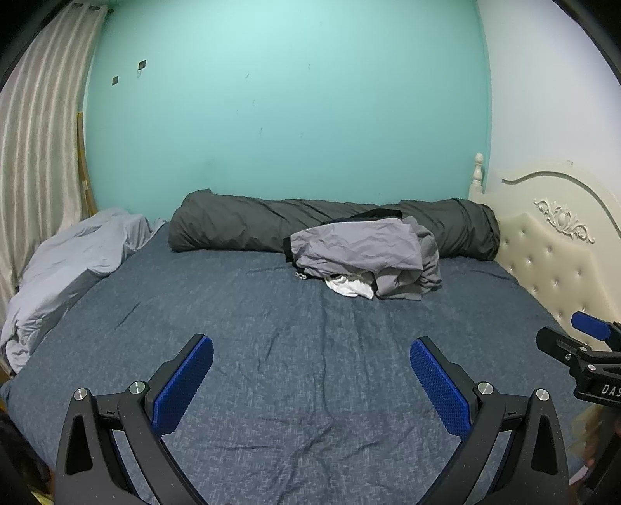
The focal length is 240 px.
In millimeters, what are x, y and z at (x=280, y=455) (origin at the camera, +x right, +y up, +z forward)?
(-61, -367, 354)

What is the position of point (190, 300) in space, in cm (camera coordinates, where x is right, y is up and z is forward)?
(-43.5, -12.4, 77.6)

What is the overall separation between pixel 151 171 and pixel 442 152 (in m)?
1.758

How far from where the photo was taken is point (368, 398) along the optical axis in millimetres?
481

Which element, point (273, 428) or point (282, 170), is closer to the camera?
point (273, 428)

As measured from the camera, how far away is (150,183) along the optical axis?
121.2 cm

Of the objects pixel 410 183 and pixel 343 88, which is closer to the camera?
pixel 343 88

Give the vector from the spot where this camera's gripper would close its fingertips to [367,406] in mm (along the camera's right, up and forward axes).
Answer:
(128, -281, 333)

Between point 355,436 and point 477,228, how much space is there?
1.088 meters

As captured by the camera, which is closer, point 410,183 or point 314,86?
point 314,86

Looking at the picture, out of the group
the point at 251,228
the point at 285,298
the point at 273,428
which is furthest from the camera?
the point at 251,228

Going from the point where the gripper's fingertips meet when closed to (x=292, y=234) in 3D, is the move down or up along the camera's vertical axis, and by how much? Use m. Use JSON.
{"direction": "up", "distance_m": 0.169}

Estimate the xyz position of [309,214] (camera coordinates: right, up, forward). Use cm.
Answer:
(-1.0, 25.5, 115.7)

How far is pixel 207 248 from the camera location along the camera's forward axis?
1107 millimetres

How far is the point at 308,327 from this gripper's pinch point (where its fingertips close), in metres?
0.600

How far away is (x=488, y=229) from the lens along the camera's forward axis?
0.962 m

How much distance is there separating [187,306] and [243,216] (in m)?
0.526

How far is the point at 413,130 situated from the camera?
1.058 meters

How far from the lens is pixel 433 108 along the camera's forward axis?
97.8 cm

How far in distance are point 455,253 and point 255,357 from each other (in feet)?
3.479

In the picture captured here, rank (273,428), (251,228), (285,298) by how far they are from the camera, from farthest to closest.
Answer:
1. (251,228)
2. (285,298)
3. (273,428)

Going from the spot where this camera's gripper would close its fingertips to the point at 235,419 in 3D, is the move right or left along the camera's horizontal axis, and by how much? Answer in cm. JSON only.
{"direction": "left", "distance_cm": 16.4}

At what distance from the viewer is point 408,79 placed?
909 mm

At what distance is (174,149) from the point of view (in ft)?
3.667

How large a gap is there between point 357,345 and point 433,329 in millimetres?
278

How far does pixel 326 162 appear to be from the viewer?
118.0cm

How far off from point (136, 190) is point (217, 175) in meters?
0.645
